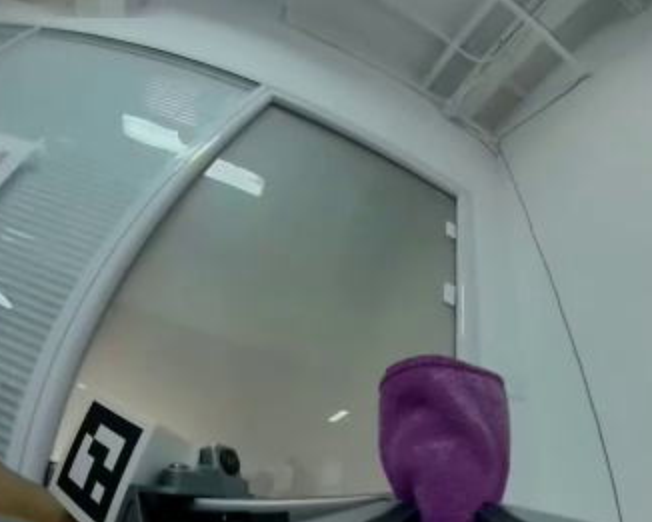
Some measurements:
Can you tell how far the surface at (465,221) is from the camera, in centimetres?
It's about 120.1 centimetres away.

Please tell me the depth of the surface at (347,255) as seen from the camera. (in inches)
Looks like 36.9 inches.

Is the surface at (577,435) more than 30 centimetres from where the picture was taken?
yes

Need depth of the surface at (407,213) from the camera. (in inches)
Depth: 44.8 inches.

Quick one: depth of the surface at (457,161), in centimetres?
149.4 centimetres.

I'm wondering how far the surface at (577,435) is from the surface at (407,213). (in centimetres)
My estimate is 95.3 centimetres.

